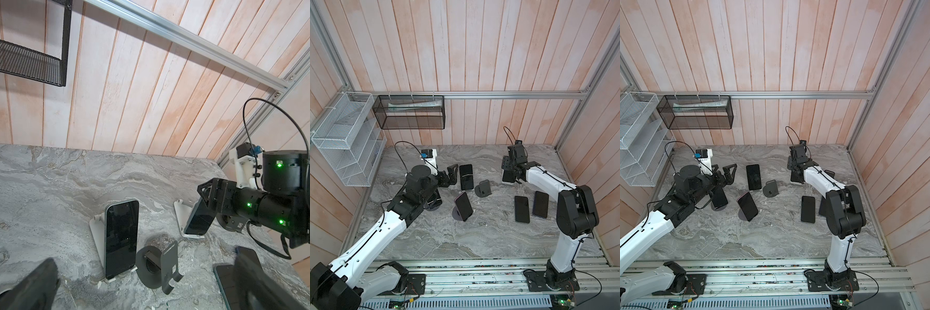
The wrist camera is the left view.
| lateral gap to the dark phone at pixel [198, 221] | 14.8 cm right |
| the dark phone at pixel [198, 221] range from camera | 47.7 cm |
